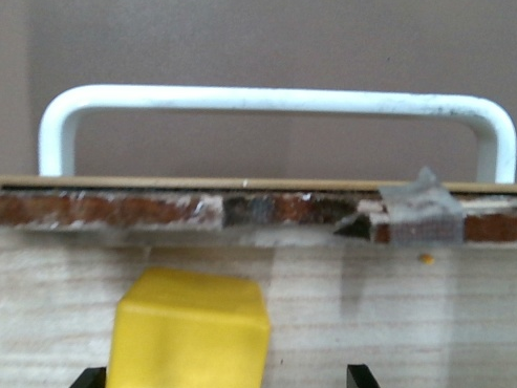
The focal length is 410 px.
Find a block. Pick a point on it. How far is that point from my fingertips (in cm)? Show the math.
Where the fingertips would meet: pixel (227, 373), depth ≈ 16.4 cm
Block: pixel (187, 360), depth ≈ 12.9 cm
Forward = object depth - fingertip depth = 12.9 - 16.4 = -3.5 cm
Right of the fingertips ≈ -1.1 cm
Down from the fingertips ≈ -1.7 cm
Total distance = √(forward² + right² + down²) = √((-3.5)² + (-1.1)² + (-1.7)²) = 4.0 cm
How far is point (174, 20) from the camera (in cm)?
26.0
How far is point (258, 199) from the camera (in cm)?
11.8
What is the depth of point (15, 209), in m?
0.099
